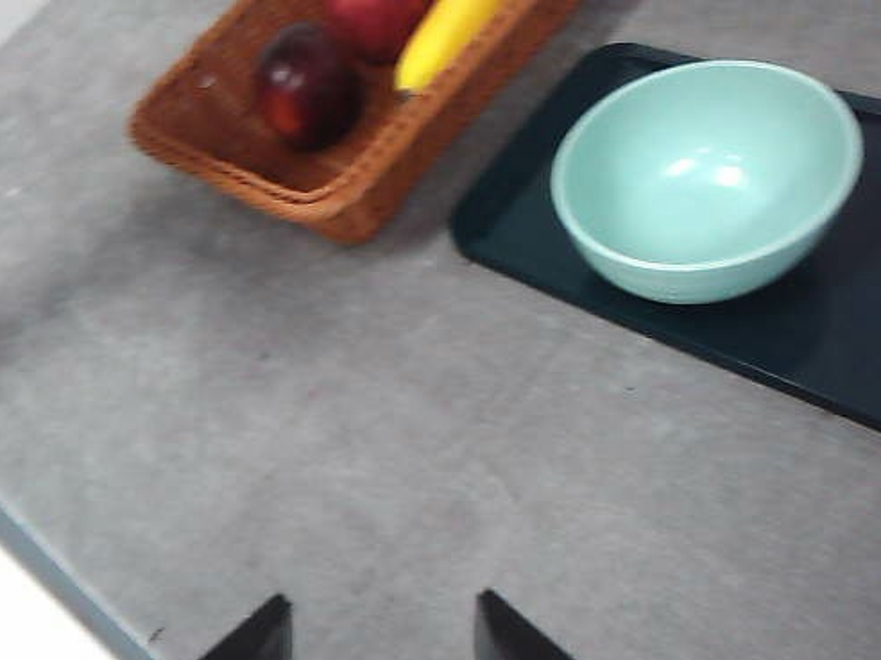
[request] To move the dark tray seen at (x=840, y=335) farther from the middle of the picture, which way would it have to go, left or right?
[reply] right
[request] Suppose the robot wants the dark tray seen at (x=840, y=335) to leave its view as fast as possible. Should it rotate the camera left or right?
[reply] left
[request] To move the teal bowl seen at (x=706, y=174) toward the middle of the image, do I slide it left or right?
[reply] left
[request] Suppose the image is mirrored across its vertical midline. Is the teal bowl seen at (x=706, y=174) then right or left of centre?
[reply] left
